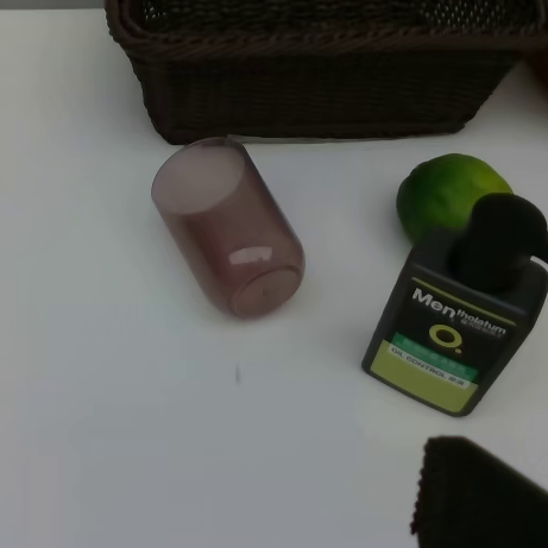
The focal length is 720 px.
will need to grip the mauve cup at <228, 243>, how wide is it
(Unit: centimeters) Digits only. 6.0
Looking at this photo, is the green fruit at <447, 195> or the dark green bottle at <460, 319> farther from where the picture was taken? green fruit
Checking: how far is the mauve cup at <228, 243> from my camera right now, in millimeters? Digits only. 405
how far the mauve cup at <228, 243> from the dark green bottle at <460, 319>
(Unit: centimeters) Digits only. 12.9
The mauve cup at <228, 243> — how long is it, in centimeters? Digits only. 11.3
